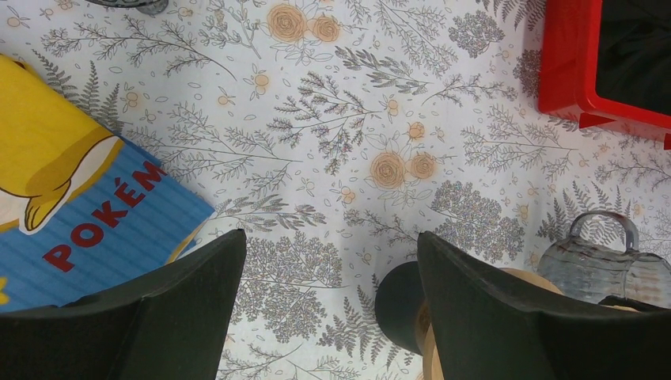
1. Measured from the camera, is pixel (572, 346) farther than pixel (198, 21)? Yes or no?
no
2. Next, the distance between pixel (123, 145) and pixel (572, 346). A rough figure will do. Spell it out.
three hundred twenty-one millimetres
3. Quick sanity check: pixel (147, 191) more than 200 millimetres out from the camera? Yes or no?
yes
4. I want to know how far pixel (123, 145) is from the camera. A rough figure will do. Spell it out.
two hundred eighty-two millimetres
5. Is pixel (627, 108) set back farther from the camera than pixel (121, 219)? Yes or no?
yes
